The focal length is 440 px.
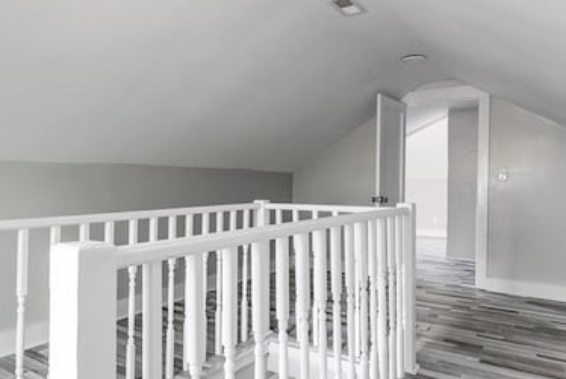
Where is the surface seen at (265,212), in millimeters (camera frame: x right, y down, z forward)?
(-136, 158, 3053)

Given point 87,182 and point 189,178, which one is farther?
point 189,178

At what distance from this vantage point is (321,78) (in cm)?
378

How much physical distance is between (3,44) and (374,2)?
2.09 meters

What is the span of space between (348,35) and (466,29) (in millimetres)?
1014

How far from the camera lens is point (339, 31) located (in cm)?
318

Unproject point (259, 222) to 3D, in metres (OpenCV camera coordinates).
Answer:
(-0.18, 0.22, 3.02)

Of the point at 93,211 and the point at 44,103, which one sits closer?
the point at 44,103

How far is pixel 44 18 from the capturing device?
1.89m

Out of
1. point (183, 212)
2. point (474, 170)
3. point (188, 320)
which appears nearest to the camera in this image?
point (188, 320)

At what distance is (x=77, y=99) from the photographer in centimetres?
247

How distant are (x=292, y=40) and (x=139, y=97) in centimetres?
112

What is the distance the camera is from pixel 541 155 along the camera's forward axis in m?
4.48

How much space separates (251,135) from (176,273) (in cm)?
142

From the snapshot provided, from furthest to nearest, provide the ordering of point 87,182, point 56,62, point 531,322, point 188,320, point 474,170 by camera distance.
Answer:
point 474,170 > point 531,322 > point 87,182 > point 56,62 > point 188,320

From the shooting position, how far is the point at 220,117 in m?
3.48

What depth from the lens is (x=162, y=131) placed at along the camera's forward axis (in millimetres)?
3249

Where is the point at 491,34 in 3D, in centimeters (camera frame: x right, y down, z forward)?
(102, -78, 232)

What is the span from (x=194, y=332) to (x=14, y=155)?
7.53 feet

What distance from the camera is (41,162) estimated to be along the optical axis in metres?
2.85

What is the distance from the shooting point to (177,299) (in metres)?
3.82

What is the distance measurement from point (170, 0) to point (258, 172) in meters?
3.00

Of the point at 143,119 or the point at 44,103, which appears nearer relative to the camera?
the point at 44,103
